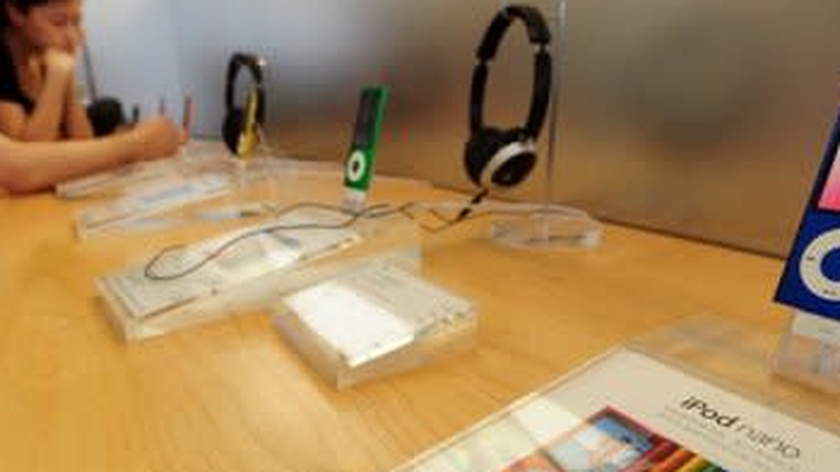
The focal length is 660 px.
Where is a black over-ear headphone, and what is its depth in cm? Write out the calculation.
Location: (513, 143)
Endpoints: (494, 186), (525, 6)
Apparent size = √((525 − 494)² + (186 − 6)²) = 183 px
Actual size ≈ 17.1 cm
Depth = focal length × actual size ÷ apparent size = 660 × 17.1 ÷ 183 = 61.7 cm
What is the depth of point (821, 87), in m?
0.528
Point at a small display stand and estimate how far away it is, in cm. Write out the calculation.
Location: (246, 268)
Endpoints: (107, 307), (412, 225)
Apparent size = √((412 − 107)² + (307 − 225)²) = 316 px
Actual size ≈ 26.6 cm
Depth = focal length × actual size ÷ apparent size = 660 × 26.6 ÷ 316 = 55.6 cm
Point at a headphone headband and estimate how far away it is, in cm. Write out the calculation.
Location: (540, 66)
Endpoints: (523, 6), (523, 131)
Apparent size = 131 − 6 = 125 px
Actual size ≈ 11.3 cm
Depth = focal length × actual size ÷ apparent size = 660 × 11.3 ÷ 125 = 59.7 cm
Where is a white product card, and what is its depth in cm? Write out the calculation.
Location: (222, 263)
Endpoints: (111, 295), (357, 234)
Apparent size = √((357 − 111)² + (295 − 234)²) = 253 px
Actual size ≈ 21.6 cm
Depth = focal length × actual size ÷ apparent size = 660 × 21.6 ÷ 253 = 56.3 cm
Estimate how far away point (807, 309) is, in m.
0.378
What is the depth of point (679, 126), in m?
0.624
